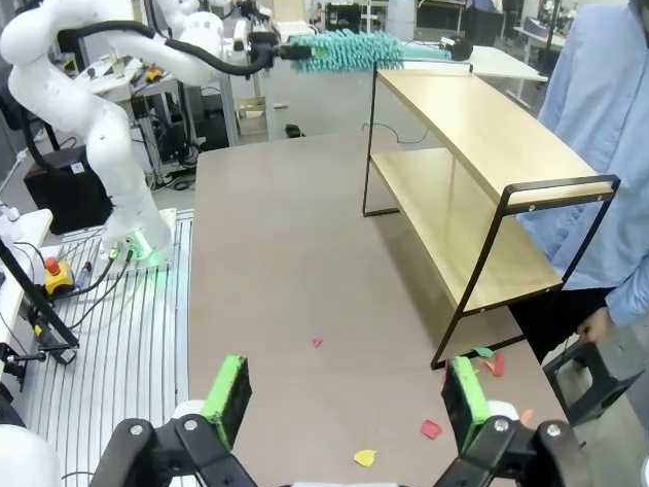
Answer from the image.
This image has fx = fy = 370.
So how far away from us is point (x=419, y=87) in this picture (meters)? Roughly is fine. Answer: About 0.56 m.
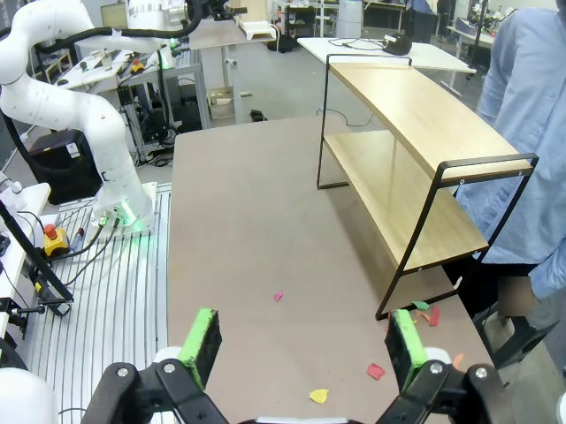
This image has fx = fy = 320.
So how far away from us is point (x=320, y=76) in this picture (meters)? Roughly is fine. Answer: About 3.53 m.
